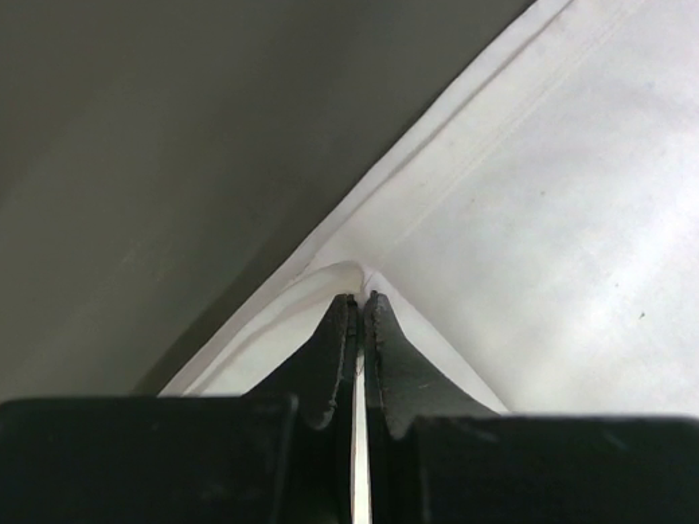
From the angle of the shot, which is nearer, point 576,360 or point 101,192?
point 101,192

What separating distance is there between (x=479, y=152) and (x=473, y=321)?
0.220ft

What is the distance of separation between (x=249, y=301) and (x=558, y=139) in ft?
0.438

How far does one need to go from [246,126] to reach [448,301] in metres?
0.101

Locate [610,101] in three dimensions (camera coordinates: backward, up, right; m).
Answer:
(-0.201, 0.063, 0.103)

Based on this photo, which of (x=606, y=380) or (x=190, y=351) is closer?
(x=190, y=351)

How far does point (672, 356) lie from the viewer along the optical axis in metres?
0.235

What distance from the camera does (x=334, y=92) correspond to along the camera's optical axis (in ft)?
0.594

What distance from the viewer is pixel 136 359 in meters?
0.190

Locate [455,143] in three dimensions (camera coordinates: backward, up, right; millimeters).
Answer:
(-193, 44, 39)

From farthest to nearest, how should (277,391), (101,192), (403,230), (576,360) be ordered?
1. (576,360)
2. (403,230)
3. (101,192)
4. (277,391)

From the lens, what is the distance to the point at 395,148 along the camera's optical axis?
18.9 centimetres

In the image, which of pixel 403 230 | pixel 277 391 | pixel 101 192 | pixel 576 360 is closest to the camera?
pixel 277 391

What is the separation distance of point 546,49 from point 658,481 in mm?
194

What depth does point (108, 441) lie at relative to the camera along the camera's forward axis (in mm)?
34

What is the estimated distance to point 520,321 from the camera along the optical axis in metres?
0.216

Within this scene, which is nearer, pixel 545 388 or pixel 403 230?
pixel 403 230

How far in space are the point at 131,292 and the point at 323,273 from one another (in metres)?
0.068

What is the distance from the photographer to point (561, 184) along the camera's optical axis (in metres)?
0.205

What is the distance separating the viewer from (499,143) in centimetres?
19.6

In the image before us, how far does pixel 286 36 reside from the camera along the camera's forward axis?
0.571ft

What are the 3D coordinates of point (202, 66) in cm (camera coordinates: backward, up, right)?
(-17.1, 6.5, -4.9)

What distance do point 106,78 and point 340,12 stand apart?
0.263ft
